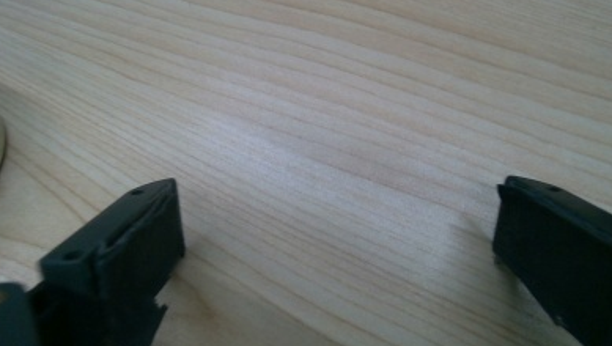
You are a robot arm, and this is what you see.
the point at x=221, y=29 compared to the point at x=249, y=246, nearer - the point at x=249, y=246
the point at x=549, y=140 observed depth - 113 mm
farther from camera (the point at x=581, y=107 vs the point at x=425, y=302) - the point at x=581, y=107
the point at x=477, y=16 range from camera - 139 mm
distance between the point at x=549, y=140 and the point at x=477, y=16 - 61 mm
